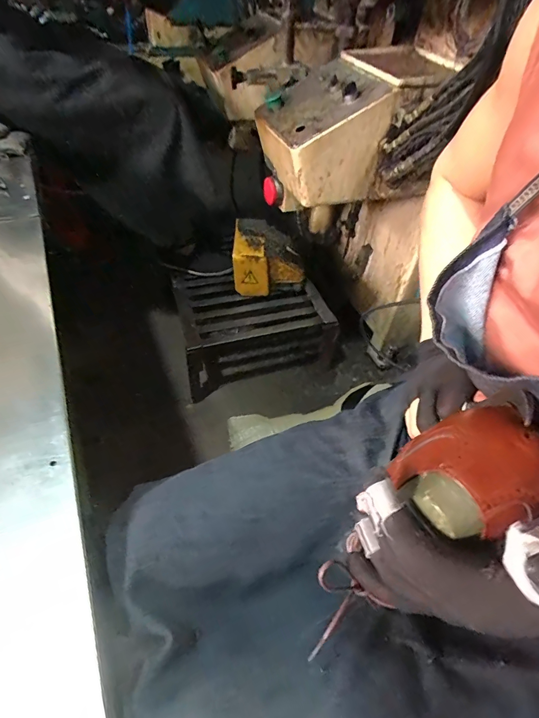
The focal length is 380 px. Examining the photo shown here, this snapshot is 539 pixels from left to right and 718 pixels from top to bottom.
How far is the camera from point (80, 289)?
1.104 meters

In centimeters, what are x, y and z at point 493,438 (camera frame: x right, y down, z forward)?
(12.8, 4.5, 21.8)

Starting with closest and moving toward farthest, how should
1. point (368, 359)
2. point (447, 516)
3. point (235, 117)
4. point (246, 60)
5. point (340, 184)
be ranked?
1. point (447, 516)
2. point (340, 184)
3. point (246, 60)
4. point (235, 117)
5. point (368, 359)

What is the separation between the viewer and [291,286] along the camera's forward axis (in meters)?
1.216

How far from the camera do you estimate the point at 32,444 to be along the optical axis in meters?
0.360

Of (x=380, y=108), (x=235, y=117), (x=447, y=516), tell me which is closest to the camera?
(x=447, y=516)

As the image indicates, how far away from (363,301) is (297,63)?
0.694 m

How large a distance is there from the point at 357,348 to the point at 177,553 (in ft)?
3.811

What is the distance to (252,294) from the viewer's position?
46.96 inches

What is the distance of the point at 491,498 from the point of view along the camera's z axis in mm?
200

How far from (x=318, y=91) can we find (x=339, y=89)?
4.7 cm

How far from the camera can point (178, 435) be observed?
1.297 metres

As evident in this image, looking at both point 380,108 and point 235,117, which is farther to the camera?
point 235,117

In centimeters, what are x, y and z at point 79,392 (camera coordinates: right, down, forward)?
(-56.7, 9.9, 114.3)

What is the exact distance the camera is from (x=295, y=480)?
1.216ft

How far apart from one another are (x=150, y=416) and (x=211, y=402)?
20.0 centimetres

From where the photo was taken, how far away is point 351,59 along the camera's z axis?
826 mm

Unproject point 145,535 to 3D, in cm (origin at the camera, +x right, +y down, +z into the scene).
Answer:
(-10.3, 14.6, 31.6)

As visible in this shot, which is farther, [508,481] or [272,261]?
[272,261]

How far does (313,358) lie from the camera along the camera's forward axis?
1382 millimetres

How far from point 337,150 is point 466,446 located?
71.3cm

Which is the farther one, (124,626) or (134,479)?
(134,479)

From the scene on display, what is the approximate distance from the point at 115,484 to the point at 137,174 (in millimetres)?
943
